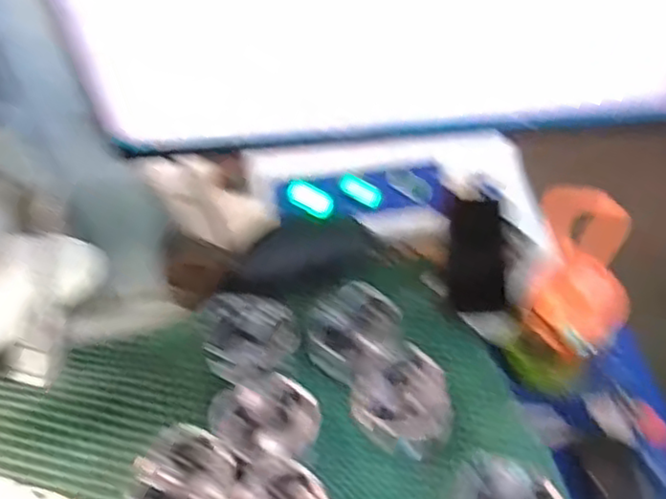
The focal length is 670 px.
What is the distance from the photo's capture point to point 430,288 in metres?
0.74

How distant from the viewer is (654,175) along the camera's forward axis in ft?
6.95

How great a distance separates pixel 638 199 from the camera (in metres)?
2.15

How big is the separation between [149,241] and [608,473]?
53.7 centimetres

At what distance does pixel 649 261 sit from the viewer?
218.4cm

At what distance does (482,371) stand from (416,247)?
0.16m

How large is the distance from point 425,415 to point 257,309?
7.90 inches

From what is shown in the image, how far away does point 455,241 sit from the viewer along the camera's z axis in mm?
744

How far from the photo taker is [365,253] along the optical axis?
0.76 metres

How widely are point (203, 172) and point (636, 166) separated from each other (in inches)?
70.53

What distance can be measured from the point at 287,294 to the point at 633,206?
70.27 inches

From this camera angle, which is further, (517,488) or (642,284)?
(642,284)

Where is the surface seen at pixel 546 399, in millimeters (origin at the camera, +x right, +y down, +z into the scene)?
(216, 151, 669)

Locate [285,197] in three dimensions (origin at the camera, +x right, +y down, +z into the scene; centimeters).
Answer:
(-5.6, -6.2, 79.3)

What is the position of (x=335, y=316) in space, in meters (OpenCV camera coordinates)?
(0.003, 0.068, 0.675)

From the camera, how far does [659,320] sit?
2.21 meters

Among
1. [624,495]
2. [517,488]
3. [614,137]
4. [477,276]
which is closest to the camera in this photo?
[517,488]

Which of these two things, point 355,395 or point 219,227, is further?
point 219,227

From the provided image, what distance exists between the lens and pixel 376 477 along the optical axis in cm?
61.6

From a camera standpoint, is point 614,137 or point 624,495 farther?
point 614,137

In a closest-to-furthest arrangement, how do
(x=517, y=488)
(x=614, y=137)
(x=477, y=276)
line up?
(x=517, y=488), (x=477, y=276), (x=614, y=137)

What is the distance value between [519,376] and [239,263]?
0.32 metres

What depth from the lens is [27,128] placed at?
1.779 feet
